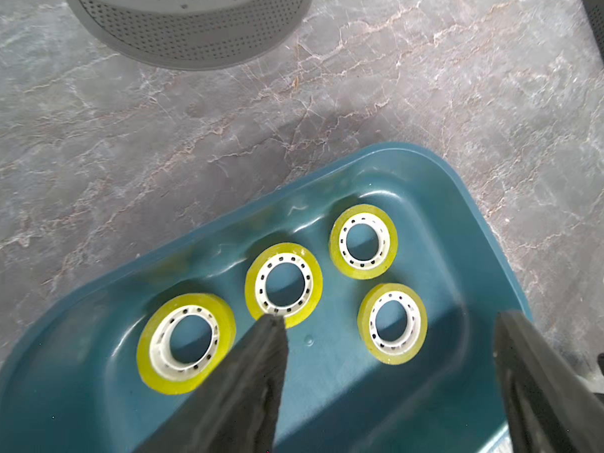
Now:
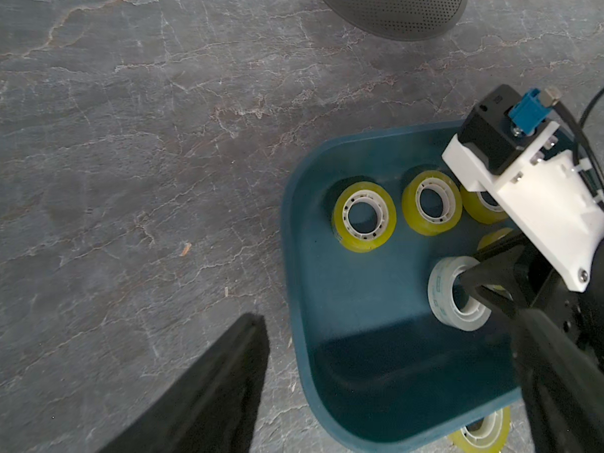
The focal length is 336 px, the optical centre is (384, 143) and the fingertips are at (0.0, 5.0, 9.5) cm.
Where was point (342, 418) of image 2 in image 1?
out of view
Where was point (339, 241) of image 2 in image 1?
[154, 389]
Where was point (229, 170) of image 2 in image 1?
out of view
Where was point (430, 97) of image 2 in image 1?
[276, 133]
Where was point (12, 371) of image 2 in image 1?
out of view
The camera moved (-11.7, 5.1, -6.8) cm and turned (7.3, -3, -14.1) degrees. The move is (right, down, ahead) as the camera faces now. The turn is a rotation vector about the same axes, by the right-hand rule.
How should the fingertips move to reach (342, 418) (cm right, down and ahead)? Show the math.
Same point in image 1: out of view, so can't triangulate
Depth by eye ≈ 17.6 cm
Right of the camera ≈ -2.2 cm
Down from the camera ≈ 13.5 cm
Offset = (right, down, depth) - fingertips = (-2.2, 13.5, 17.6) - (0.0, 5.0, 9.5) = (-2.2, 8.5, 8.1) cm
Is that point where the fingertips would close? no
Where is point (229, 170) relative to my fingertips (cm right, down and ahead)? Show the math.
Same point in image 1: out of view, so can't triangulate
Depth by eye ≈ 25.8 cm
Right of the camera ≈ -11.9 cm
Down from the camera ≈ 1.9 cm
Offset = (right, down, depth) - fingertips = (-11.9, 1.9, 25.8) - (0.0, 5.0, 9.5) = (-11.9, -3.1, 16.3) cm
Is that point where the fingertips would close? no
